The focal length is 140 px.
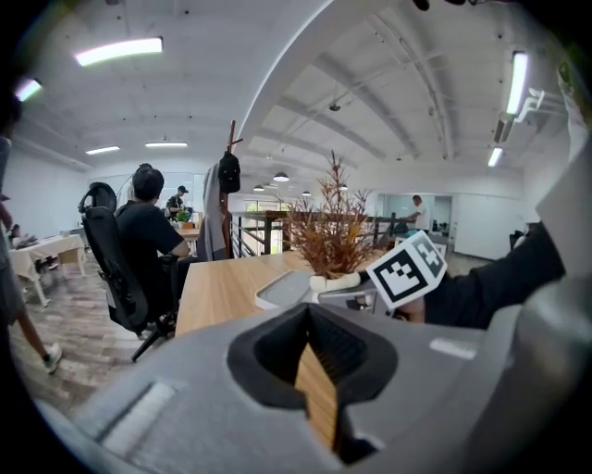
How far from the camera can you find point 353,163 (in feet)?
19.110

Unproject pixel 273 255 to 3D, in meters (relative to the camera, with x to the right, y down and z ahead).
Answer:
(-0.157, 0.122, 0.788)

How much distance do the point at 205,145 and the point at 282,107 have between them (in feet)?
9.123

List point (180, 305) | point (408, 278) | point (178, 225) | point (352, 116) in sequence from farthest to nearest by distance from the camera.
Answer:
point (352, 116)
point (178, 225)
point (180, 305)
point (408, 278)

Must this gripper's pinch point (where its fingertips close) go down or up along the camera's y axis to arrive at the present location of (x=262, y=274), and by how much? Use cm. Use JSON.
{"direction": "down", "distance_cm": 10.8}

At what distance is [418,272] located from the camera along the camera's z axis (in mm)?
123

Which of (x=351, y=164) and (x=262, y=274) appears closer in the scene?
(x=262, y=274)

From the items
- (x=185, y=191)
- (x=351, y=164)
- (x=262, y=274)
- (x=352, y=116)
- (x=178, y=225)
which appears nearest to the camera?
(x=262, y=274)

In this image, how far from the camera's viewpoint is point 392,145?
3.979m

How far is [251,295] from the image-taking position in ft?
1.277

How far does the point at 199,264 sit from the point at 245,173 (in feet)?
19.517

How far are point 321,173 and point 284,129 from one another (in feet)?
9.879

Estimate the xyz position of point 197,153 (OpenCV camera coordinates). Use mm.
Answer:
(-3370, -2670, 3568)

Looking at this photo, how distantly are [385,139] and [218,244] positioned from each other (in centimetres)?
550.3

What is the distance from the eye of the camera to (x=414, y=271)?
0.125m

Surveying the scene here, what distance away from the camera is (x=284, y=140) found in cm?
407.3

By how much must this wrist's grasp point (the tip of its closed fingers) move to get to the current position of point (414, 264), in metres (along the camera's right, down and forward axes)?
(0.118, -0.021, 0.017)

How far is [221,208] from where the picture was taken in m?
0.913

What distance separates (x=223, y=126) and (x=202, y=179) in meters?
1.911

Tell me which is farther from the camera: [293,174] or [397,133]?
[293,174]

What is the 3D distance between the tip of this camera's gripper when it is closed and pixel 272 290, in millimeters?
315

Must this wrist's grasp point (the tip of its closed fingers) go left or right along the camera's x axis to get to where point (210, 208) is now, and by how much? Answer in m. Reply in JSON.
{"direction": "left", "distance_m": 0.625}

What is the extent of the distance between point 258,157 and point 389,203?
5898 mm

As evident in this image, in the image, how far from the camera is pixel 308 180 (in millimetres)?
6417

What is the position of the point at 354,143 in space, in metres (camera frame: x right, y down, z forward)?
(1.840, -3.127, 4.082)

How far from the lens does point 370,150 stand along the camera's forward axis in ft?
14.521

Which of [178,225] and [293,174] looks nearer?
[178,225]
